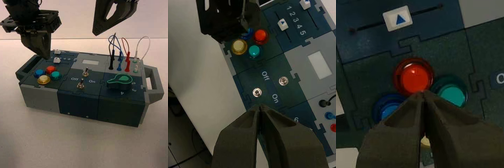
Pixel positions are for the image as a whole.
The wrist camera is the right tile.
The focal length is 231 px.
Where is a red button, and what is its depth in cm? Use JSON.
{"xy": [414, 76], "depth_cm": 17.3}
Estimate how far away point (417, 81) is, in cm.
17.3
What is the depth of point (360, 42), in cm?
17.1
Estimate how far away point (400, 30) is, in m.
0.174
